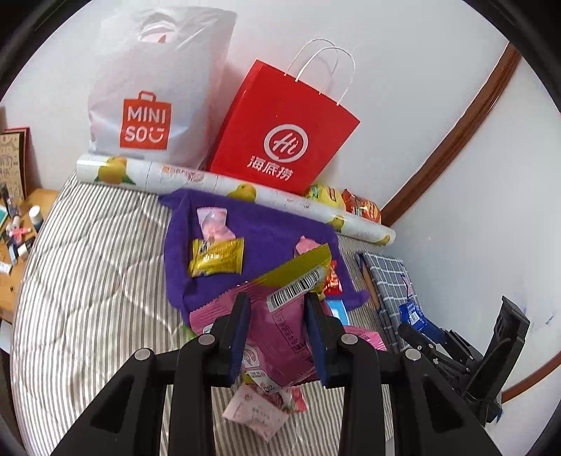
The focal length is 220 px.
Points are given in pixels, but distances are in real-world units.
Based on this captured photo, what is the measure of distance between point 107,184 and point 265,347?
14.86 inches

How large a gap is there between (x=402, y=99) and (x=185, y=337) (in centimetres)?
73.3

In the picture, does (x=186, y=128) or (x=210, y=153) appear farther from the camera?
(x=210, y=153)

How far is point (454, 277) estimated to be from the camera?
543mm

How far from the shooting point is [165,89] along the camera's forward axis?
8.67 inches

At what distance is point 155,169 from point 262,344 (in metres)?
0.33

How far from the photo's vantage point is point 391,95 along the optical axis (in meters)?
0.42

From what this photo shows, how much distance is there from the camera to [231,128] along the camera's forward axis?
0.34 m

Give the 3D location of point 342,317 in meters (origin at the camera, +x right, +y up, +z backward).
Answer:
(0.104, -0.117, -0.312)

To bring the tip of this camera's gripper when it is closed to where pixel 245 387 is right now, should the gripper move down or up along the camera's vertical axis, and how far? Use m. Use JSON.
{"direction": "down", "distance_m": 0.145}

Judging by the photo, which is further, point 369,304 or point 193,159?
point 369,304

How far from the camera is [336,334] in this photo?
7.9 centimetres

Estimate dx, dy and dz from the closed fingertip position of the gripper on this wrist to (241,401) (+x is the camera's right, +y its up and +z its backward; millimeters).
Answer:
(-42, -155, -76)

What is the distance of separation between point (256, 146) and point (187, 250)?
0.23 meters

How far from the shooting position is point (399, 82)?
0.39m

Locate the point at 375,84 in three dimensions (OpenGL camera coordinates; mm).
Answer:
(252, 405, -392)

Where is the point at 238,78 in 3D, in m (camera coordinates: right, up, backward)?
(-0.078, 0.340, -0.345)

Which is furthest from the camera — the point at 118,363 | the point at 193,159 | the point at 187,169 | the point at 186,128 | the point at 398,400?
the point at 193,159

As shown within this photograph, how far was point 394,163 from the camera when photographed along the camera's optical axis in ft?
2.06

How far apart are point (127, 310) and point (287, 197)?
354 millimetres

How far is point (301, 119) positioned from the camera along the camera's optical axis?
0.34 meters

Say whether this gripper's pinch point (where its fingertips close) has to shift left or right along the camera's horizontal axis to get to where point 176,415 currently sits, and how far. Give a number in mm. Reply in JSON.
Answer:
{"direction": "left", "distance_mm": 26}

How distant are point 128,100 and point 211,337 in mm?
356

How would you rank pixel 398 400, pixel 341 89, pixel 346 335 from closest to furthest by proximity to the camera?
pixel 398 400 → pixel 346 335 → pixel 341 89

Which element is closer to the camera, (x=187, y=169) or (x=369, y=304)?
(x=187, y=169)

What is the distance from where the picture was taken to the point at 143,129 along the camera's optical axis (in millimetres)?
265

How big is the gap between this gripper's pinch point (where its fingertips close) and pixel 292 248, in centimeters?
31.3
